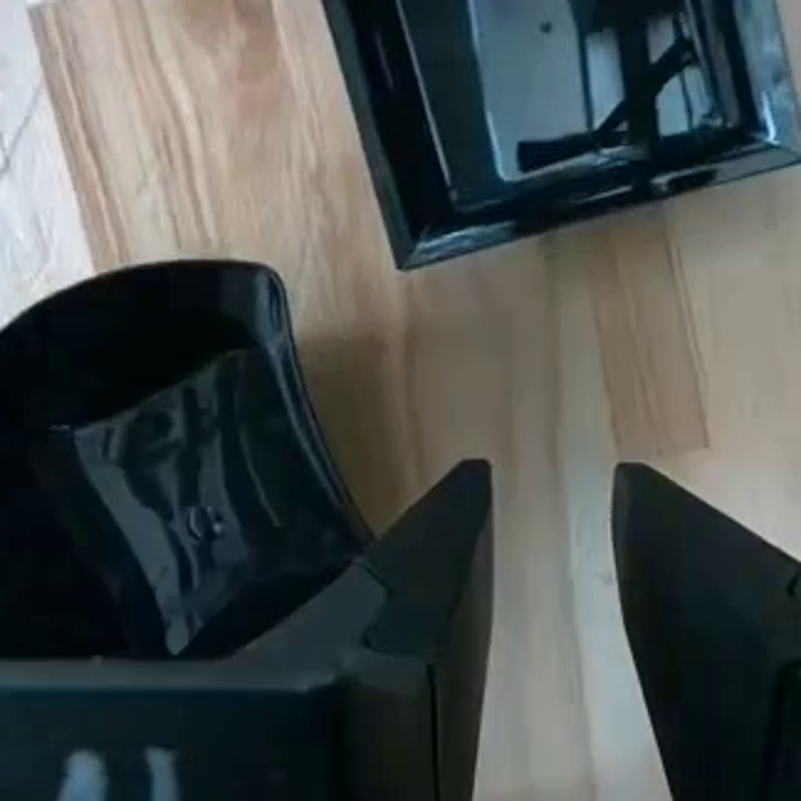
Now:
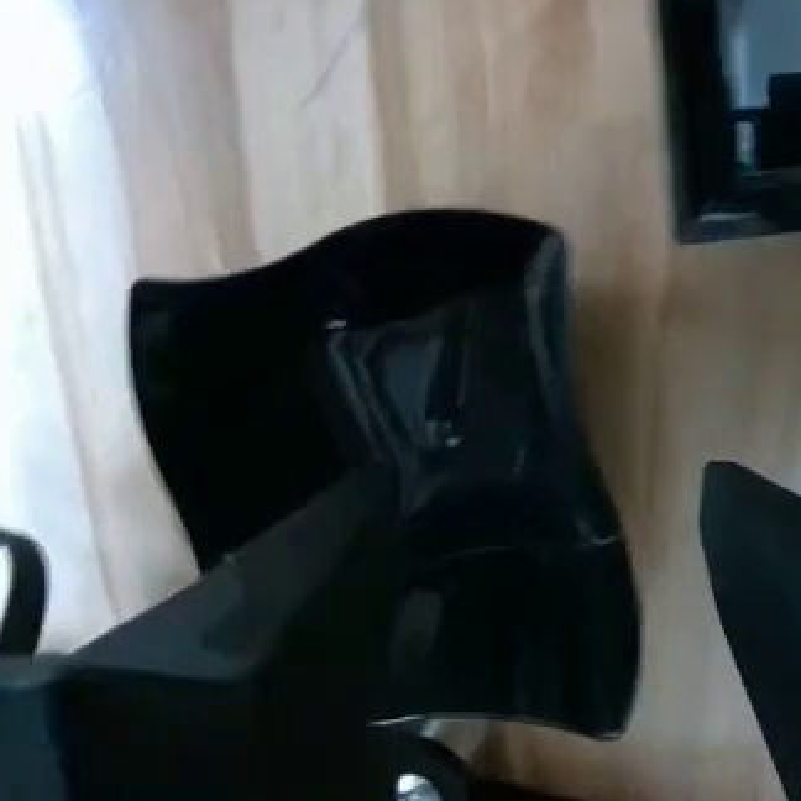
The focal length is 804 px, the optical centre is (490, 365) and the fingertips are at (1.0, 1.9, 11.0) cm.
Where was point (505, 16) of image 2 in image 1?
[197, 72]
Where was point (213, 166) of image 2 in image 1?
out of view
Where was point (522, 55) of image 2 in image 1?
[222, 108]
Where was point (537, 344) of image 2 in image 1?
[288, 401]
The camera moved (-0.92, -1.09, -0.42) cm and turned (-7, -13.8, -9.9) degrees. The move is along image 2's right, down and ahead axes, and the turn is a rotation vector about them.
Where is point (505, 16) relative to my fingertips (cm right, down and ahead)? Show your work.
Match in image 1: (197, 72)
Lens distortion: small
With the camera's turn undone = (197, 72) rotated by (7, 13.8, 9.9) degrees = (454, -58)
Disparity in y = -58 − 16 = -74 px
Pixels from centre = -58 − 365 = -423 px
Depth = (focal length × move down − pixels from centre × move ahead) ÷ disparity = (804 × (-1.09) − (-423) × (-0.42)) ÷ (-74) = (-876.36 − 177.66) ÷ (-74) = -1054.02 ÷ (-74) = 14.2 cm
Right of the camera = (x − centre x) × depth ÷ focal length = (505 − 490) × 14.2 ÷ 804 = 0.3 cm
Down from the camera = (y − centre y) × depth ÷ focal length = (16 − 365) × 14.2 ÷ 804 = -6.2 cm
Offset = (right, down, depth) − fingertips = (0.3, -6.2, 14.2) − (1.0, 1.9, 11.0) = (-0.7, -8.1, 3.2) cm
Would the fingertips close on that exact spot? no
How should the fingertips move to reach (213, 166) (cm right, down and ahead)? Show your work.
Match in image 1: out of view, so can't triangulate
Depth ≈ 17.1 cm
Right of the camera = (x − centre x) × depth ÷ focal length = (213 − 490) × 17.1 ÷ 804 = -5.9 cm
Down from the camera = (y − centre y) × depth ÷ focal length = (166 − 365) × 17.1 ÷ 804 = -4.2 cm
Offset = (right, down, depth) − fingertips = (-5.9, -4.2, 17.1) − (1.0, 1.9, 11.0) = (-6.9, -6.1, 6.1) cm
Would the fingertips close on that exact spot? no
